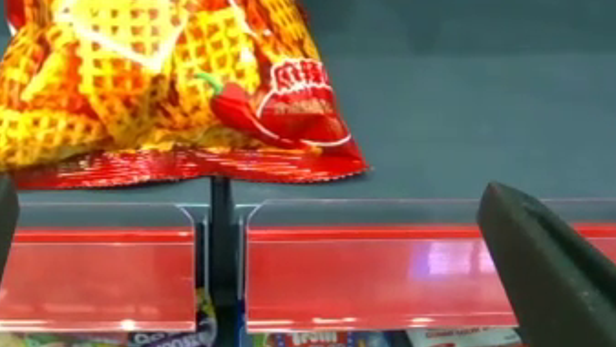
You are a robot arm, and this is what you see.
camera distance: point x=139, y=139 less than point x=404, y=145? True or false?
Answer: True.
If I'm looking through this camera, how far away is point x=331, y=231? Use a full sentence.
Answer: The depth of point x=331, y=231 is 8.6 in.
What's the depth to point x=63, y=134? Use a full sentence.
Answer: The z-distance from the camera to point x=63, y=134 is 7.7 in.
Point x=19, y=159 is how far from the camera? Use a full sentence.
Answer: Point x=19, y=159 appears at a camera distance of 7.9 in.
